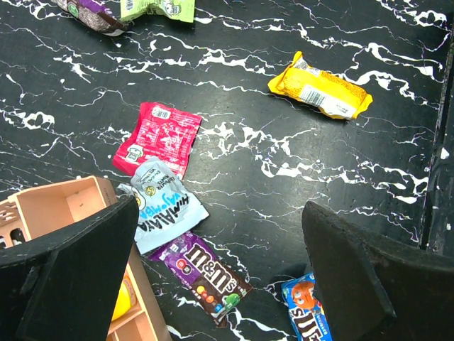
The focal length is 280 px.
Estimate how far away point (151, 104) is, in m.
0.36
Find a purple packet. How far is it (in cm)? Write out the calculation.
Position in the image: (218, 288)
Edge pixels: (170, 242), (234, 305)
Size in the image = √((234 - 170)² + (305 - 242)²) = 90 px
Real size ≈ 10.7 cm
Distance from the camera = focal length · real size / size in the image = 280 · 10.7 / 90 = 33.3 cm
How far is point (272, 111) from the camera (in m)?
0.37
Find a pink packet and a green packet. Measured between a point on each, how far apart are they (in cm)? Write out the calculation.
Pink packet: at (164, 133), depth ≈ 35.7 cm
Green packet: at (179, 10), depth ≈ 36.8 cm
Gap in the image plane ≈ 16.6 cm
Depth gap = 36.8 - 35.7 = 1.1 cm
Total distance = √(gap in the image plane² + depth gap²) = √(16.6² + 1.1²) = 16.6 cm
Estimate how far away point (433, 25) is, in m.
0.38
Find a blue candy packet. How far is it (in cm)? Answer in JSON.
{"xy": [306, 312], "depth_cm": 30.4}
